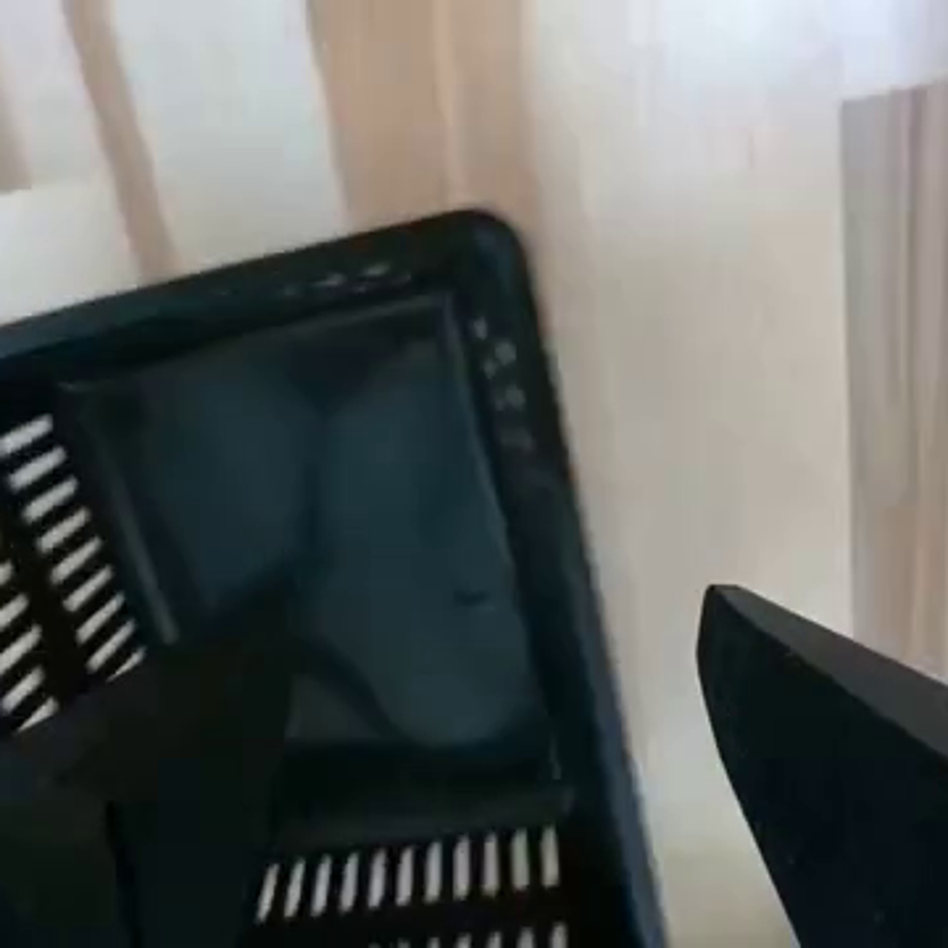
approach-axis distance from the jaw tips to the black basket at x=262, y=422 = 8.2 cm
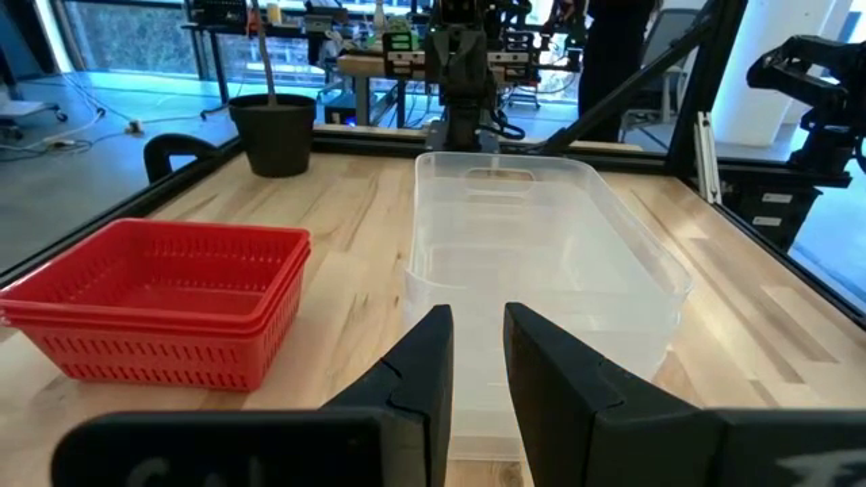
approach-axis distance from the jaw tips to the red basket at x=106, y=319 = 12.6 cm
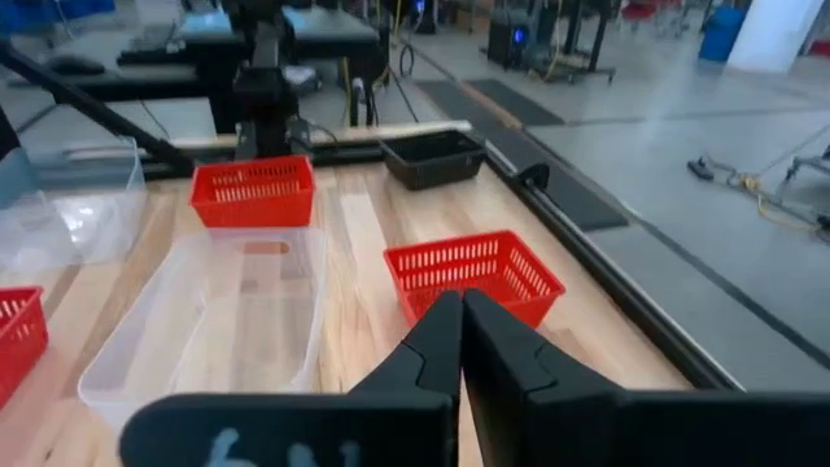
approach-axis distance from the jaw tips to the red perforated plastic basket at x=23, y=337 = 20.4 cm
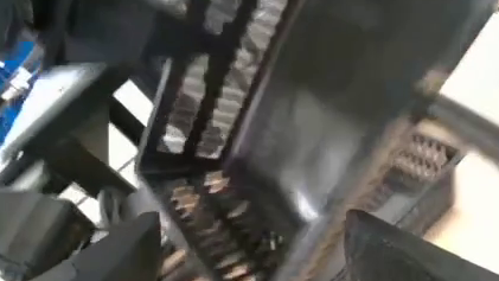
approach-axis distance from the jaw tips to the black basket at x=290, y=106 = 10.7 cm
